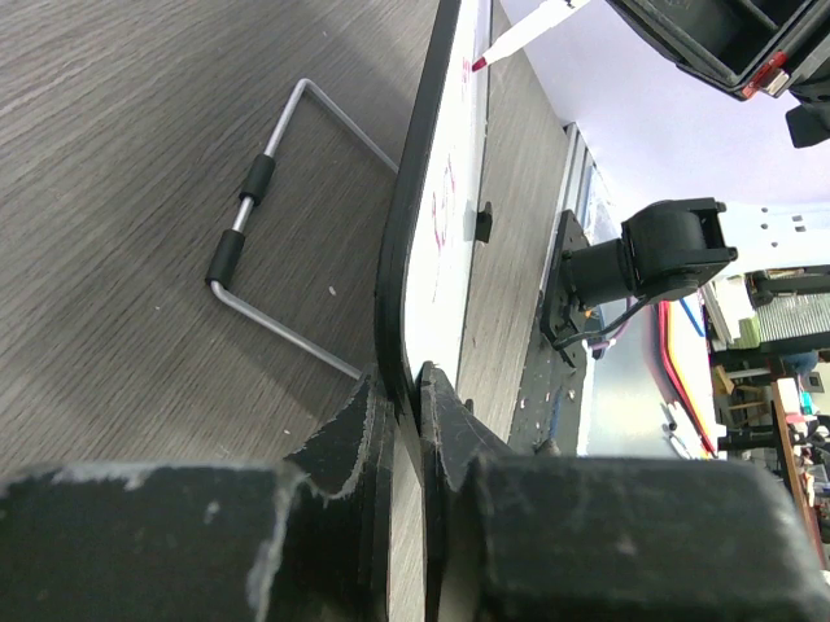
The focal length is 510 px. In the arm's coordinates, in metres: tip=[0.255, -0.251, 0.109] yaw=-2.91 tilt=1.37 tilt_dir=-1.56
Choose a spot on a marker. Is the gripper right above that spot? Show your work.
Marker: at (520, 31)
Spot straight below the gripper: (226, 419)
Error right in the image ~ 0.033 m
Error up in the image ~ 0.147 m
Image right, in the arm's axes = (cos(yaw), sin(yaw)) = (cos(-2.91), sin(-2.91)) = (-0.973, -0.230)
Image up, in the arm's axes = (-sin(yaw), cos(yaw)) = (0.230, -0.973)
Move = error right * image right + error up * image up = 0.033 * (-0.973, -0.230) + 0.147 * (0.230, -0.973) = (0.002, -0.151) m
New position = tip + move = (0.255, -0.251) + (0.002, -0.151) = (0.257, -0.402) m
Length of the move = sqrt(0.002**2 + (-0.151)**2) = 0.151 m
Lined up (within 0.02 m)? 0.151 >= 0.02, so no
